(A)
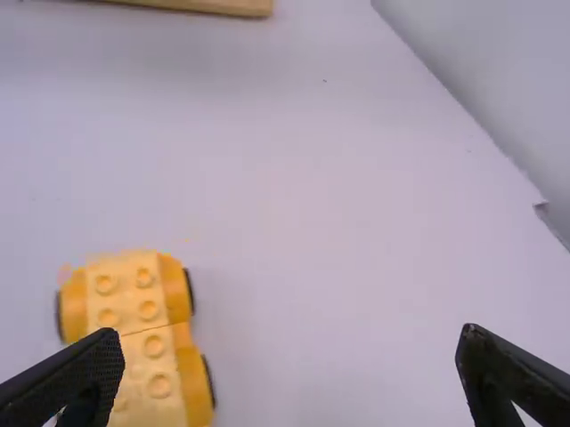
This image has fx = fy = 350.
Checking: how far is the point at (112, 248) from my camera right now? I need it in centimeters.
20.6
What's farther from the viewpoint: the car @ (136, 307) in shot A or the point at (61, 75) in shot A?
point at (61, 75) in shot A
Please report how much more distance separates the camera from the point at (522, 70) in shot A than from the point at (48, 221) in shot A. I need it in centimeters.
17.6
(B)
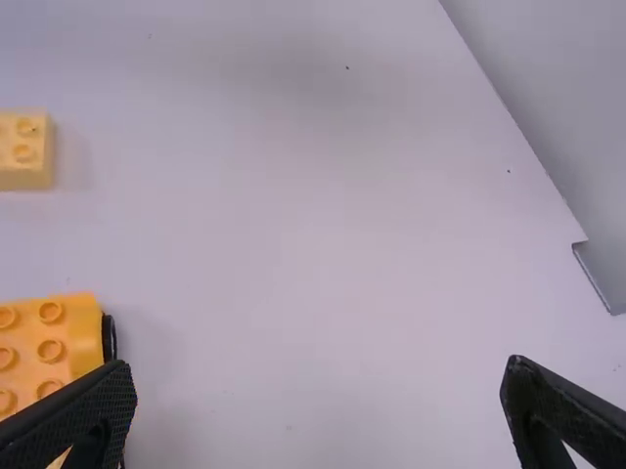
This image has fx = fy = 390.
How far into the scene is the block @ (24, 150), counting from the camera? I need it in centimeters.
18.8
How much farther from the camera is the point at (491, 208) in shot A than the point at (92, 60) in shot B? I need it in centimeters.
7.3
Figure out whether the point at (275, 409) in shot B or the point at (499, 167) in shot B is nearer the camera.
point at (275, 409) in shot B
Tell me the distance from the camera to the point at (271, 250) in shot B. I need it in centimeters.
22.9
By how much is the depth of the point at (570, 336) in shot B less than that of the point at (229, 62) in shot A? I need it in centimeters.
7.3
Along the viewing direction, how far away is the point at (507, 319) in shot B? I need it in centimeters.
26.5
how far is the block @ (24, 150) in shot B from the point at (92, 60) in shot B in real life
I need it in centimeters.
9.9
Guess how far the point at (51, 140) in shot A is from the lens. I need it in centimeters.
24.0
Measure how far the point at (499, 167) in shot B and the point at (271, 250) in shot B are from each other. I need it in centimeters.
23.8
